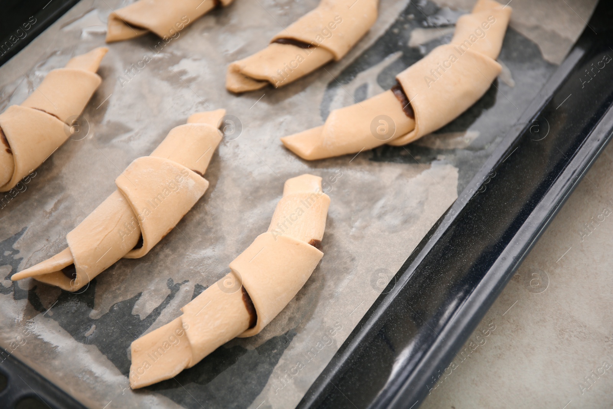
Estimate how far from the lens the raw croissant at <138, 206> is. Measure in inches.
9.5
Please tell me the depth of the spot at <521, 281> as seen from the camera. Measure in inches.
10.3
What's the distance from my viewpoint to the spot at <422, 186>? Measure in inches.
10.5
